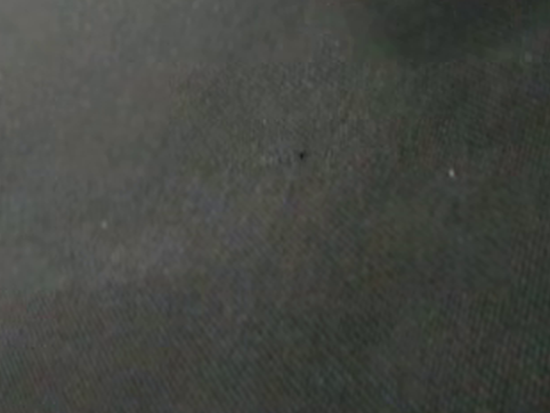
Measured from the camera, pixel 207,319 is 6in away.
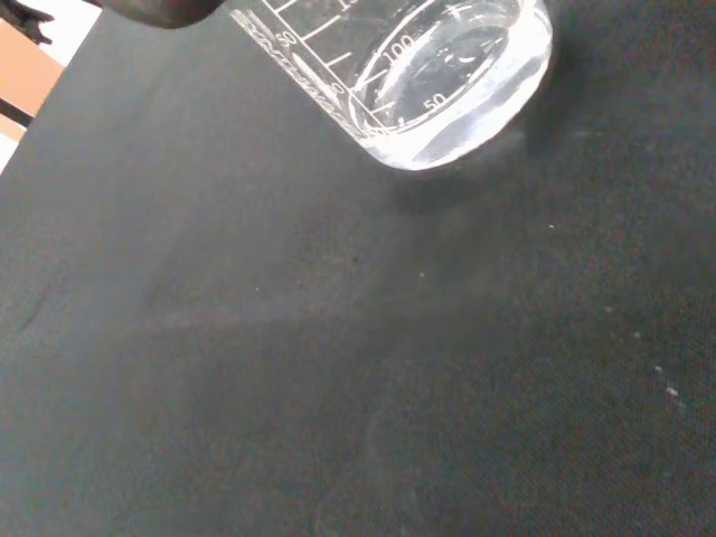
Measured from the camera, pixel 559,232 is 6in away.
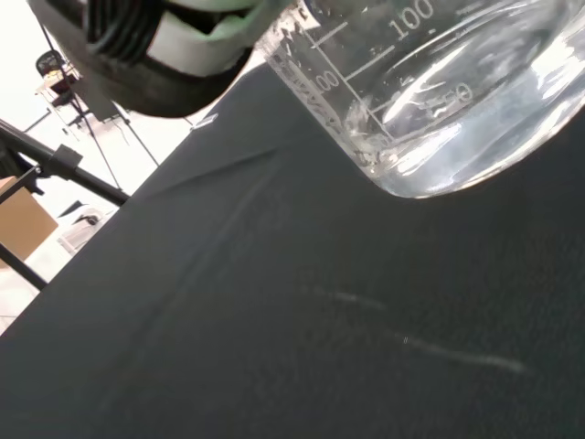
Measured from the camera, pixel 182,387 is 12in away.
